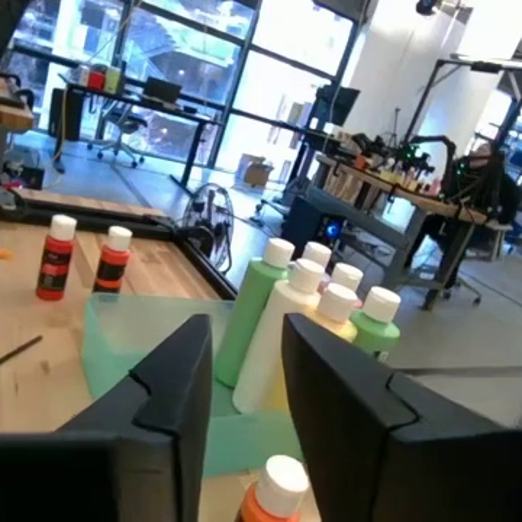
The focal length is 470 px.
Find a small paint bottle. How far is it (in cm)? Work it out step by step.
Location: (58, 244)
Endpoints: (49, 299), (64, 215)
Size in the image = √((64 - 49)² + (299 - 215)²) = 85 px
Physical size ≈ 10.2 cm
Depth = focal length × physical size / size in the image = 470 × 10.2 / 85 = 56.4 cm
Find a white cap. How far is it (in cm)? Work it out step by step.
Location: (280, 490)
Endpoints: (260, 476), (303, 496)
Size in the image = √((303 - 260)² + (496 - 476)²) = 47 px
Physical size ≈ 2.6 cm
Depth = focal length × physical size / size in the image = 470 × 2.6 / 47 = 26.0 cm
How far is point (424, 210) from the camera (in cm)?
320.0
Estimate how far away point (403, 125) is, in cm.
508.5
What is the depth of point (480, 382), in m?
2.711
